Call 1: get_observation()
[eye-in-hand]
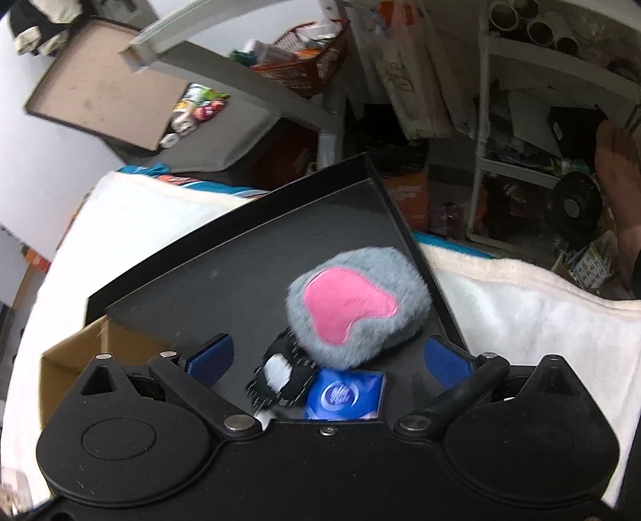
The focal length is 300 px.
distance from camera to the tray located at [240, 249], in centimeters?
28.6 cm.
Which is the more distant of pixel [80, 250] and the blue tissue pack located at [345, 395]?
Pixel [80, 250].
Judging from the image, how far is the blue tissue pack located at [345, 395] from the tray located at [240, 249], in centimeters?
17.6 cm.
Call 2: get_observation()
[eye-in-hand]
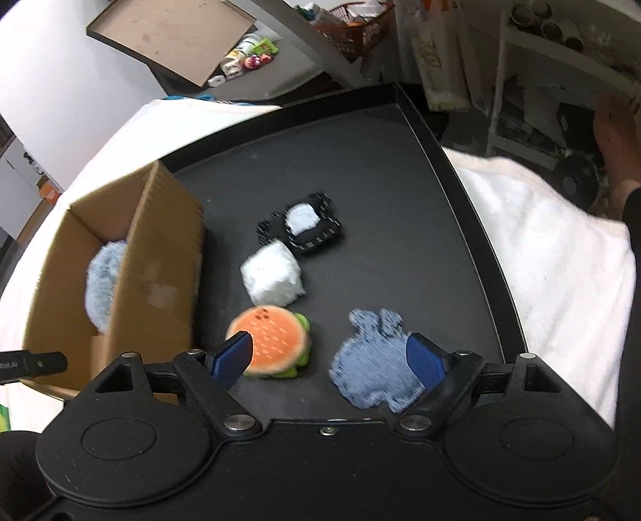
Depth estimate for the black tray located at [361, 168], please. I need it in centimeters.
27.3 cm.
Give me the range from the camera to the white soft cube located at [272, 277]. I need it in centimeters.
20.6 cm.
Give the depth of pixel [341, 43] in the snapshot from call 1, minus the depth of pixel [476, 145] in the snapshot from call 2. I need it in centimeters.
-18.9 cm.
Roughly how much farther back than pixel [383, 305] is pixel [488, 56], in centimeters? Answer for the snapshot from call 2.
18.1 cm.
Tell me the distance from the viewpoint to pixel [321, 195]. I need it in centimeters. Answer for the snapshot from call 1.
28.1 cm.
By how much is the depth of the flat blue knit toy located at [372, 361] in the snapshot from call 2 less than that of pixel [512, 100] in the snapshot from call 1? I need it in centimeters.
26.0 cm.
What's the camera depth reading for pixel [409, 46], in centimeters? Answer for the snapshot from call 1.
34.6 cm.
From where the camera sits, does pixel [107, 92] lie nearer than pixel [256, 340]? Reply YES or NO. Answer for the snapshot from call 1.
NO.
